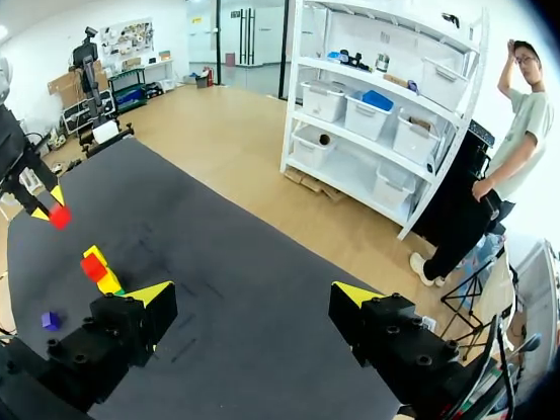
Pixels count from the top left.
Q1. Camera-to-surface at (204, 148) range, in inches?
A1. Roughly 76.4 inches from the viewpoint.

Q2. Now find how far the surface at (160, 351) is from the surface at (168, 135). [inches]
A2. Close to 94.0 inches.

Q3. what is the distance from camera to the surface at (355, 51) minus the distance to the surface at (247, 352)
[inches]
A3. My estimate is 36.7 inches.

Q4. Order the surface at (172, 309) and the surface at (168, 135) by distance to the camera: which is closest?
A4. The surface at (172, 309).

Q5. Does the camera see the surface at (381, 45) at a greater distance than the surface at (160, 351)?
A5. yep

Q6. Distance of the surface at (172, 309) relative to the surface at (204, 148), in inches?
A6. I'd say 81.5 inches.

